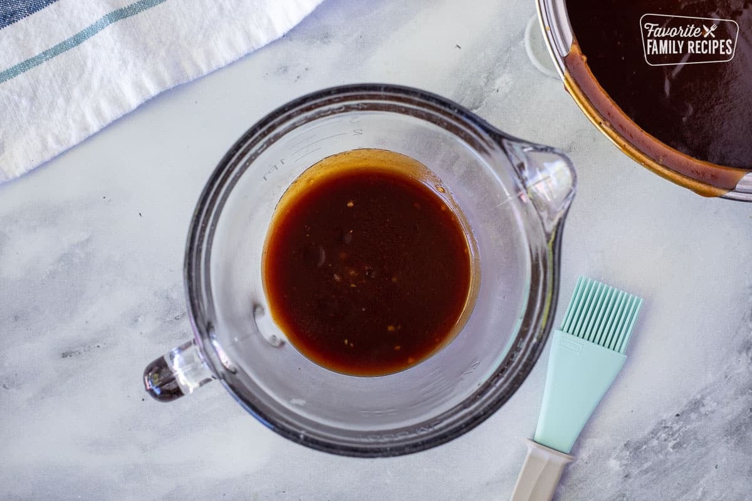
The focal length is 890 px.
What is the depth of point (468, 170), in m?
0.47
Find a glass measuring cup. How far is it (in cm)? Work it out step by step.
Location: (429, 387)
Edges: (146, 387), (574, 174)
Apparent span = √((574 − 146)² + (387 − 174)²) = 478 px
Actual span ≈ 24.2 cm
Depth = focal length × actual span ÷ apparent span = 890 × 24.2 ÷ 478 = 45.1 cm
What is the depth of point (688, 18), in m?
0.48
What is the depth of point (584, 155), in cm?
50.5
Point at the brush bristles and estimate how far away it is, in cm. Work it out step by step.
Location: (601, 314)
Edges: (569, 301), (633, 327)
Apparent span = √((633 − 569)² + (327 − 301)²) = 69 px
Actual span ≈ 3.9 cm
Depth = focal length × actual span ÷ apparent span = 890 × 3.9 ÷ 69 = 50.3 cm
